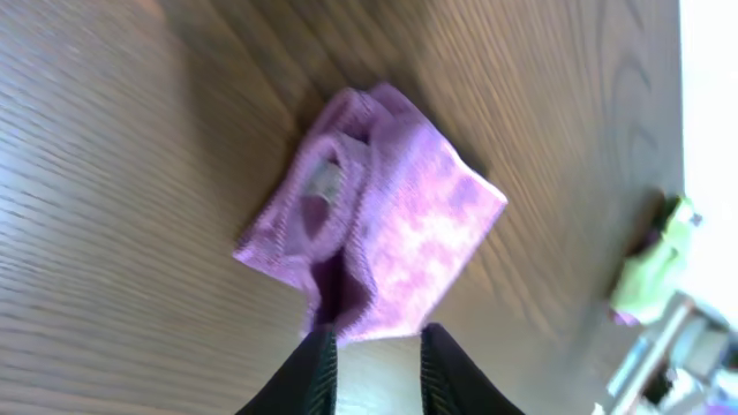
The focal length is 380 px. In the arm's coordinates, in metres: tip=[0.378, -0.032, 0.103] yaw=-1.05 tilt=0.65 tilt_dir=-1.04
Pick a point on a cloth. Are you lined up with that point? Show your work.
Cloth: pixel (375, 220)
Where the gripper would land, going straight down: (225, 194)
Error right in the picture: about 0.045 m
Error up in the picture: about -0.004 m
Picture right, in the arm's axes = (cos(yaw), sin(yaw)) = (cos(-1.05), sin(-1.05)) = (0.498, -0.867)
Picture up, in the arm's axes = (-sin(yaw), cos(yaw)) = (0.867, 0.498)
Move = error right * picture right + error up * picture up = 0.045 * (0.498, -0.867) + (-0.004) * (0.867, 0.498) = (0.019, -0.041) m
Target = tip + move = (0.378, -0.032) + (0.019, -0.041) = (0.397, -0.073) m
Length of the move = sqrt(0.019^2 + (-0.041)^2) = 0.045 m
Lined up (within 0.02 m)? 0.045 >= 0.02, so no
